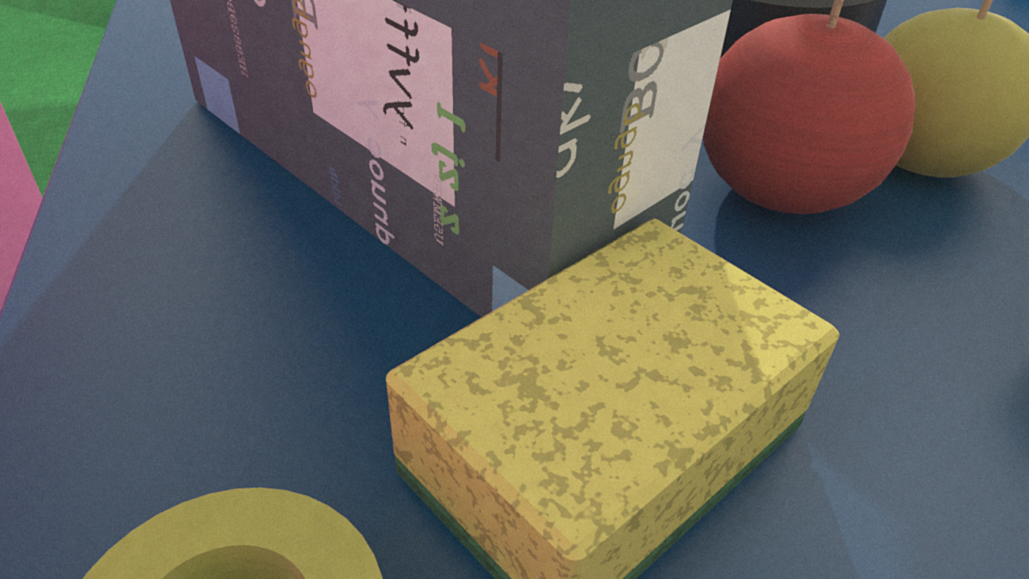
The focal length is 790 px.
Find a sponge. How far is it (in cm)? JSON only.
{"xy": [605, 407], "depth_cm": 16.0}
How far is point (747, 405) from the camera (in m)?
0.162
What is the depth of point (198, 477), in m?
0.185
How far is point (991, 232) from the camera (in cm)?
26.8
